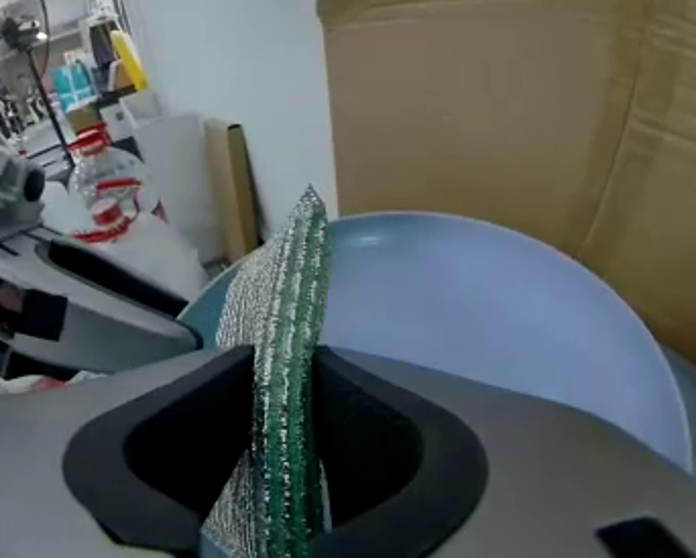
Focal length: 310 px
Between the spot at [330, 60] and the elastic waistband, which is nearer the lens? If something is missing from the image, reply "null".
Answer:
null
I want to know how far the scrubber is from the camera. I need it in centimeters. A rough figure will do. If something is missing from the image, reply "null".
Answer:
It's 10 cm away.
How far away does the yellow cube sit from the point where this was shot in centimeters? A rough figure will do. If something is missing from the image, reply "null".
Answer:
null
